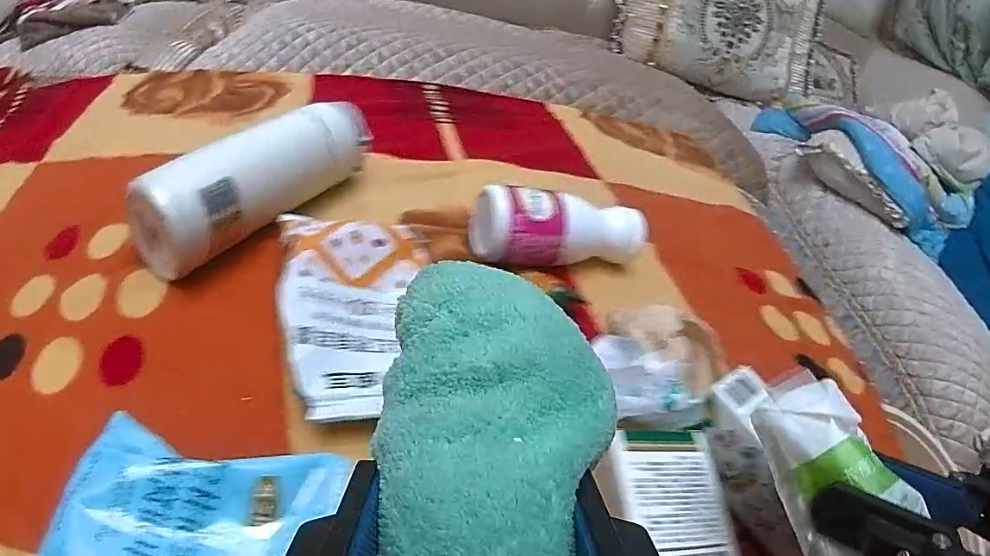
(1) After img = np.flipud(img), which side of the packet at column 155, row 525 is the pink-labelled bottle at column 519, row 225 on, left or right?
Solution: right
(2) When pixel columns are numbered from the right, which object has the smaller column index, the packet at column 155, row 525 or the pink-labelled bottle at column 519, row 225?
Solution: the pink-labelled bottle
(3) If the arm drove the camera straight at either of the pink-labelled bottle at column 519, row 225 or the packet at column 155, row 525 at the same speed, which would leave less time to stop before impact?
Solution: the packet
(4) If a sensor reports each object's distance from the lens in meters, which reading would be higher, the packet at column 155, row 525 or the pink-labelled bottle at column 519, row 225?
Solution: the pink-labelled bottle
